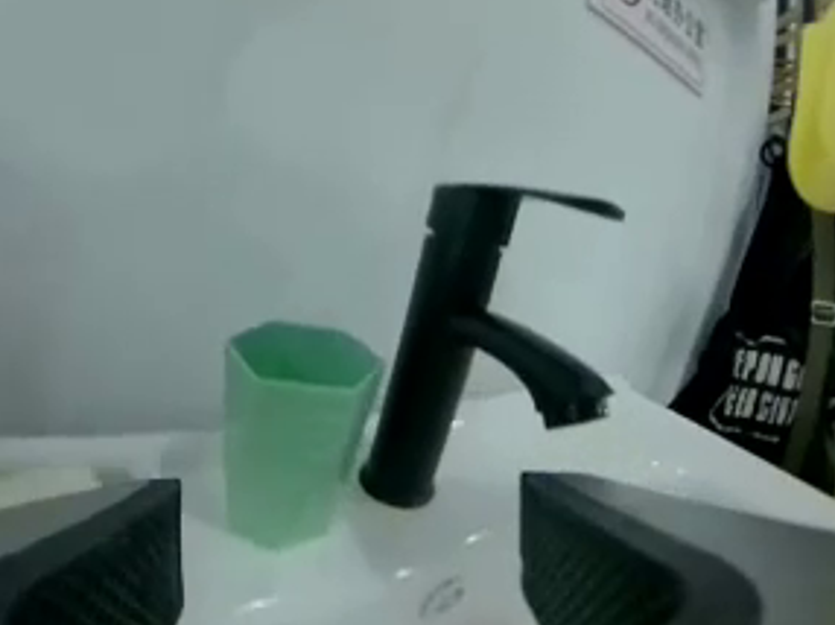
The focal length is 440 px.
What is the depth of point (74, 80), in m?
0.199
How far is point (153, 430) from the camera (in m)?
0.266
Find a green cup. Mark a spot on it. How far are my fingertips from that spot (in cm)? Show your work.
Where the fingertips would meet: pixel (384, 459), depth: about 11.0 cm
Green cup: pixel (302, 430), depth: about 16.6 cm
Ahead = object depth - fingertip depth = 16.6 - 11.0 = 5.6 cm
Right of the fingertips: about -2.9 cm
Down from the fingertips: about 1.5 cm
Total distance = sqrt(ahead^2 + right^2 + down^2) = sqrt(5.6^2 + (-2.9)^2 + 1.5^2) = 6.5 cm
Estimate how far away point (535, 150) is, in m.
0.352
